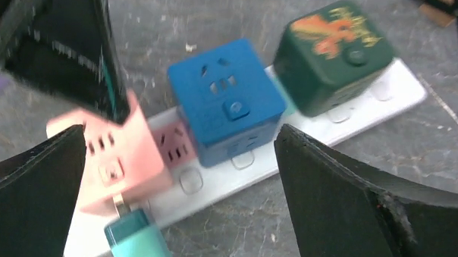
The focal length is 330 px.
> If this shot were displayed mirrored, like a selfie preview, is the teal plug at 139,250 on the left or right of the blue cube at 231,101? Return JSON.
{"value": "right"}
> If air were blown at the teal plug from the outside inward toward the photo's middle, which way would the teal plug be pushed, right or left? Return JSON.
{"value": "right"}
